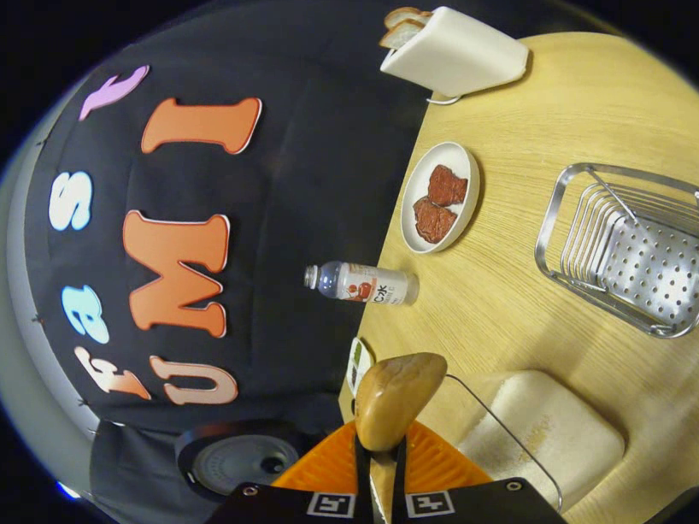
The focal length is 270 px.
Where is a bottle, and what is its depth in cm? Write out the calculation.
Location: (347, 281)
Opposite edges: (304, 275), (417, 291)
Apparent size = sqrt((417 - 304)^2 + (291 - 275)^2) = 114 px
Actual size: about 18.8 cm
Distance from the camera = focal length * actual size / apparent size = 270 * 18.8 / 114 = 44.5 cm
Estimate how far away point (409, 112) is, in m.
0.51
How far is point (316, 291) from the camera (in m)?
0.70
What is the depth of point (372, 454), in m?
0.10
